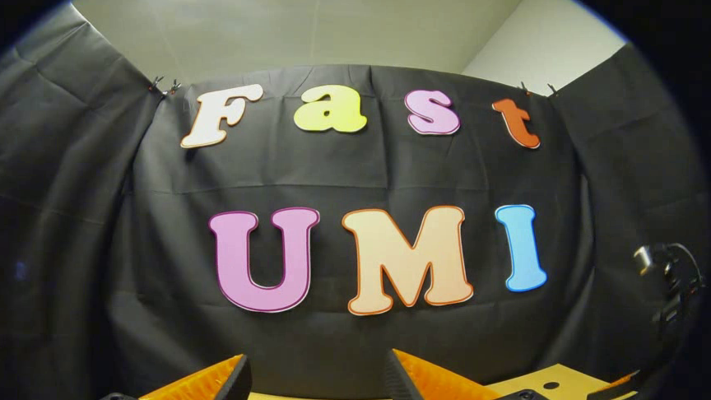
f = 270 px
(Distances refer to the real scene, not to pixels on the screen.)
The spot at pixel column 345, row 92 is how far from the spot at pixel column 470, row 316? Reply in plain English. The vector from the spot at pixel column 470, row 316 to the spot at pixel column 345, row 92 has a length of 92 cm.
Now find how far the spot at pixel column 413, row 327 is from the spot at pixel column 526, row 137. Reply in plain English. As the crow flies, the spot at pixel column 526, row 137 to the spot at pixel column 413, row 327 is 86 cm.
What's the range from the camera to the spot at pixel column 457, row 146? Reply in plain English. The spot at pixel column 457, row 146 appears at a camera distance of 80 cm.
